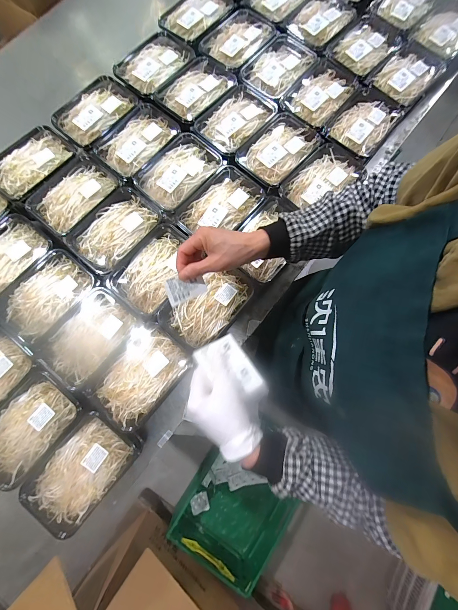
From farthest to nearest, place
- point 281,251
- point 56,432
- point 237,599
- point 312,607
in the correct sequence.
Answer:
point 312,607 > point 237,599 > point 56,432 > point 281,251

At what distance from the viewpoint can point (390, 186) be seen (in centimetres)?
33.5

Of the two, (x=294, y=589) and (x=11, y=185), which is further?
(x=294, y=589)

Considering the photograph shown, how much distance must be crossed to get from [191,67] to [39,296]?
65.4 cm

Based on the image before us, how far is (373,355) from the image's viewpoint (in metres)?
0.24

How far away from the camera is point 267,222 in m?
0.55

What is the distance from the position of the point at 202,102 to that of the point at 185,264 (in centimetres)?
48.6

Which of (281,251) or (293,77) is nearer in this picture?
(281,251)

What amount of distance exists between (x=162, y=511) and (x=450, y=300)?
1493mm

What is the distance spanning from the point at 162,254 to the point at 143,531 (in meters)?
1.09

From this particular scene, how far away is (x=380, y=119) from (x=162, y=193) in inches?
21.11

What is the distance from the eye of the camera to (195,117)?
60.1cm

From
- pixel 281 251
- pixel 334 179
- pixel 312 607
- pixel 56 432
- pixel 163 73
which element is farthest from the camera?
pixel 312 607

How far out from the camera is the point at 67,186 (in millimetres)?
569

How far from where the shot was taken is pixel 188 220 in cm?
55.8

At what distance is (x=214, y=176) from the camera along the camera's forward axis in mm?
584

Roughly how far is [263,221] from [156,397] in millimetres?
416

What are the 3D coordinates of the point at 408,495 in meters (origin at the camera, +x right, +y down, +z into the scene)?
(0.139, 0.147, 0.199)

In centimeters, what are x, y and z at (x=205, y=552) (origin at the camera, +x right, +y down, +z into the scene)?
(-10.1, 105.5, 110.1)

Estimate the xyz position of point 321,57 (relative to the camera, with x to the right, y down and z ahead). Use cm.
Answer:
(23.3, -62.4, 64.9)

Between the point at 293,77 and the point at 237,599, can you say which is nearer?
the point at 293,77

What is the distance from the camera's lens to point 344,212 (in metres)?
0.36

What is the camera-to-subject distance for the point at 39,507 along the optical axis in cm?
44.5
